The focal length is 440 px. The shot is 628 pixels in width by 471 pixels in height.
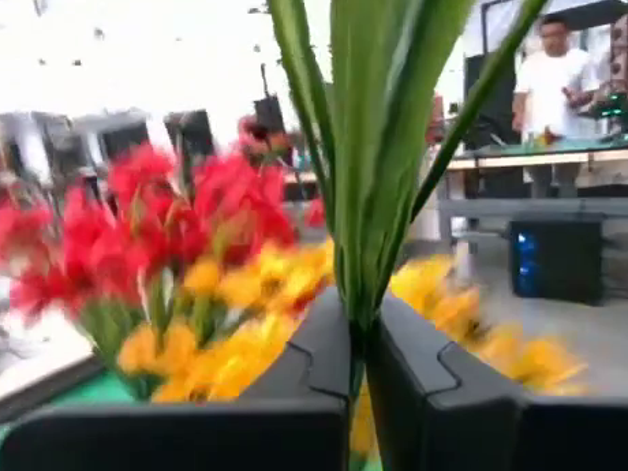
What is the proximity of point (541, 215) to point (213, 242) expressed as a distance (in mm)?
3011

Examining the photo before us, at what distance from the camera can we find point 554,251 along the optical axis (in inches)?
105.94

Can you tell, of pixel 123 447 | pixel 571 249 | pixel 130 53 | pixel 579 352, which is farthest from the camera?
pixel 130 53

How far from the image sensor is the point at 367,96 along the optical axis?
0.266 ft

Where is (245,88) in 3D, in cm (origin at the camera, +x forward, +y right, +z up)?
(429.0, -67.6, 144.1)

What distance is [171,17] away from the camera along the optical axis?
13.191ft

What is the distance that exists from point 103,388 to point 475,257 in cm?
336.1

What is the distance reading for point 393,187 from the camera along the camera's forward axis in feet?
0.280

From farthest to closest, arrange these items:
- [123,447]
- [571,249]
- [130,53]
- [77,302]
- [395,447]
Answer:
[130,53], [571,249], [77,302], [395,447], [123,447]

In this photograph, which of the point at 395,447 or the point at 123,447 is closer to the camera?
the point at 123,447

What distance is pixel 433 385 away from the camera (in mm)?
61

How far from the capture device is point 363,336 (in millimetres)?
90

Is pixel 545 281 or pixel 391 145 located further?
pixel 545 281

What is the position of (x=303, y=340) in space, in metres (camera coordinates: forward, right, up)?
(0.075, -0.002, -0.018)

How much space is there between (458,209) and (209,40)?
2799 millimetres

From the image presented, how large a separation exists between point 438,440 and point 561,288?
3.047m

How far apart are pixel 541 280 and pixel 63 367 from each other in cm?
272.7

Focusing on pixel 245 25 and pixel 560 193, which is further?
pixel 245 25

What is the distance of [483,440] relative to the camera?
4.4 centimetres

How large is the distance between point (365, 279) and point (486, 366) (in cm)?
3.1

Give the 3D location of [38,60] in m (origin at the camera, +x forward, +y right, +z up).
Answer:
(3.832, -2.448, 1.554)

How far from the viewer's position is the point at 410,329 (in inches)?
3.12

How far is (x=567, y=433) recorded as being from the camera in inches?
1.33
